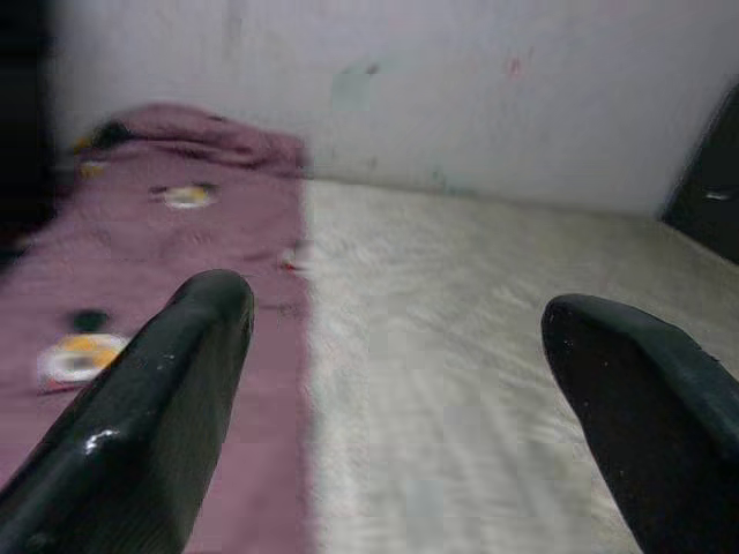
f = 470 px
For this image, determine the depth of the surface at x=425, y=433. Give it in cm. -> 59.1 cm
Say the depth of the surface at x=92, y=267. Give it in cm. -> 72.3 cm
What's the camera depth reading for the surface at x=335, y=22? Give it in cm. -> 112.9 cm
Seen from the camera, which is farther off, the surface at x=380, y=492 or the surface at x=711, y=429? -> the surface at x=380, y=492
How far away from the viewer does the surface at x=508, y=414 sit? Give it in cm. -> 64.9 cm
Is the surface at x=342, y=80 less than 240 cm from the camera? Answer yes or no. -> yes
